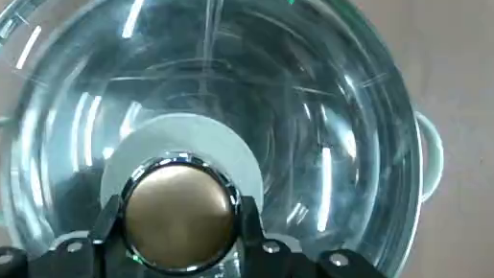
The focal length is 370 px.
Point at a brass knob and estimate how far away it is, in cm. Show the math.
Pixel: (179, 210)
Edges: (125, 217), (234, 217)
Apparent size = 234 − 125 = 109 px
Actual size ≈ 3.9 cm
Distance = focal length × actual size ÷ apparent size = 370 × 3.9 ÷ 109 = 13.2 cm
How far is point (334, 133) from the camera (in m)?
0.205
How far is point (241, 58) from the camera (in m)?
0.212
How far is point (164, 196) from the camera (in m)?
0.135
